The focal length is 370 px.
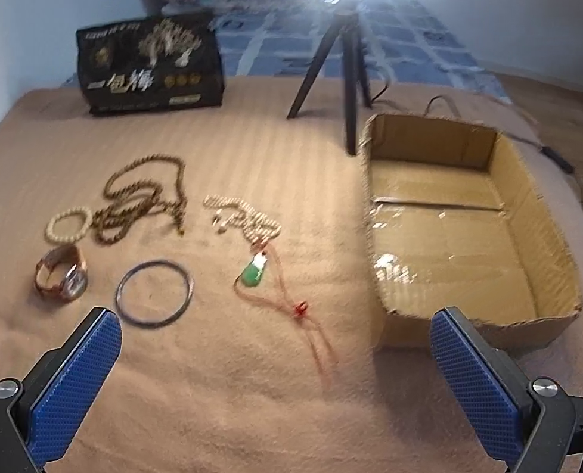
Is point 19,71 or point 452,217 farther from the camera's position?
point 19,71

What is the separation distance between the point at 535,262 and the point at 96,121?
0.635 metres

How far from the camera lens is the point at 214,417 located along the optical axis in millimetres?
236

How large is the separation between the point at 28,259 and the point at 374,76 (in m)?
0.643

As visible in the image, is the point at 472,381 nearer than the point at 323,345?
Yes

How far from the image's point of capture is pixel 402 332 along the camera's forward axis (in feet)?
0.765

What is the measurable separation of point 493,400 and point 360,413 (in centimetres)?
19.1

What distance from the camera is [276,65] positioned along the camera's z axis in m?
0.690

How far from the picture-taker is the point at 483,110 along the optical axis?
0.541 metres

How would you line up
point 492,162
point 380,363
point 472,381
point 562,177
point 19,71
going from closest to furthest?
1. point 472,381
2. point 380,363
3. point 492,162
4. point 562,177
5. point 19,71

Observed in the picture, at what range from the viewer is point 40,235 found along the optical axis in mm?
352

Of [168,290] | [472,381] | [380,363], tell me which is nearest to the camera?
[472,381]

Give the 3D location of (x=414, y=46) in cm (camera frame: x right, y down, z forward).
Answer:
(32.1, -47.7, 80.8)

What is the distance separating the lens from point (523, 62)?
1.461 metres

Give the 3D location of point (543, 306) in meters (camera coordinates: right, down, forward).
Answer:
(0.223, 0.067, 0.265)

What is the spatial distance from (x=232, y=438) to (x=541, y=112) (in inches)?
65.06

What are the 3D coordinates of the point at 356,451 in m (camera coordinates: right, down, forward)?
(0.046, 0.149, 0.219)

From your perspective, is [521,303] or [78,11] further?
[78,11]

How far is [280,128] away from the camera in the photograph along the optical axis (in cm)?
49.5

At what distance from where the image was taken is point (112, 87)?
495 mm

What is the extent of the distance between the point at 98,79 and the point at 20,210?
248mm

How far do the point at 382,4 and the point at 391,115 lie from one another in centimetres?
110.1

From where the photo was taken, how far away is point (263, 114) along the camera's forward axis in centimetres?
52.1
